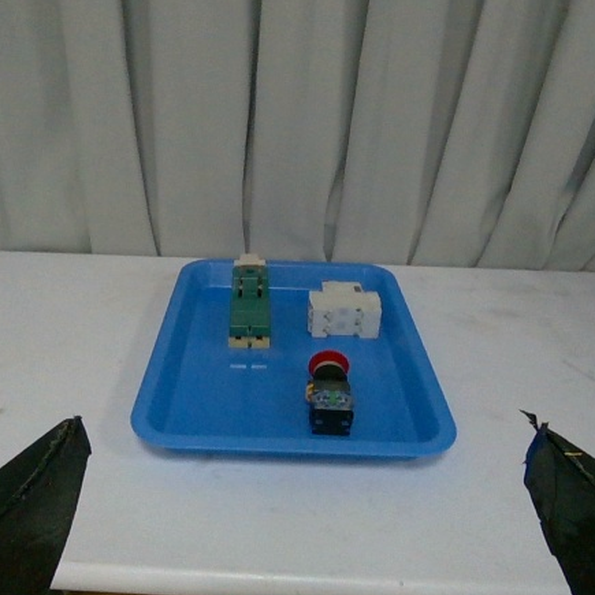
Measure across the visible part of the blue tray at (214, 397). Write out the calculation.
Real span ≈ 25.6 cm
Edges: (152, 354), (428, 362)
Apparent span = √((428 - 152)² + (362 - 354)²) = 276 px
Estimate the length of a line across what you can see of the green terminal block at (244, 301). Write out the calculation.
Real span ≈ 4.0 cm
Edges: (231, 301), (268, 301)
Apparent span = 268 - 231 = 37 px
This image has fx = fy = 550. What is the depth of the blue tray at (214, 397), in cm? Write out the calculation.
Depth = focal length · real span / apparent span = 550 · 25.6 / 276 = 51.0 cm
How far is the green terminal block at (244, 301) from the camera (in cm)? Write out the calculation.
Depth = focal length · real span / apparent span = 550 · 4.0 / 37 = 59.5 cm
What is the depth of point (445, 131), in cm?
64.0
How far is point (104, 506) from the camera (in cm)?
40.0
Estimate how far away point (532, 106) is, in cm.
62.0
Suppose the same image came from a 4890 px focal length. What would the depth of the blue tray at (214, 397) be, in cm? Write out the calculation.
Depth = focal length · real span / apparent span = 4890 · 25.6 / 276 = 453.6 cm
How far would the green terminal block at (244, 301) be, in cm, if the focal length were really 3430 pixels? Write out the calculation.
Depth = focal length · real span / apparent span = 3430 · 4.0 / 37 = 370.8 cm
